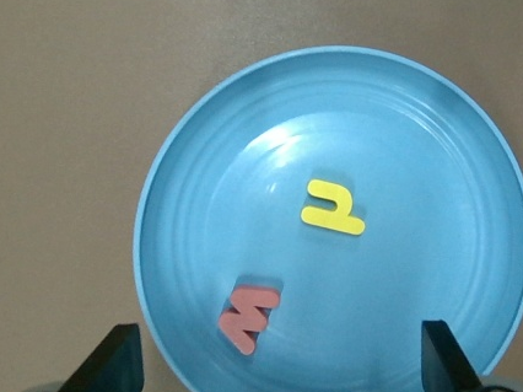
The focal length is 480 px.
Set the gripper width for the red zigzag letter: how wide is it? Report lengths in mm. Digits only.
21
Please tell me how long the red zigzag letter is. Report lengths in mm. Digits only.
33
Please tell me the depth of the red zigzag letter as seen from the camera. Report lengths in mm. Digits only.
244
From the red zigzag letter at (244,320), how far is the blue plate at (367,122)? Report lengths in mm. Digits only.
120
